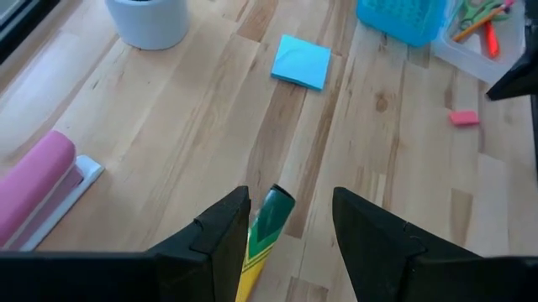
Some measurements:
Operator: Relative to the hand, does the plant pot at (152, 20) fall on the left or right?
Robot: left
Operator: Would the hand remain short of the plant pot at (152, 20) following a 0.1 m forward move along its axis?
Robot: yep
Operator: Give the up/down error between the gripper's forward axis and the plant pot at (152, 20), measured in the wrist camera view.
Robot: 0.096 m up
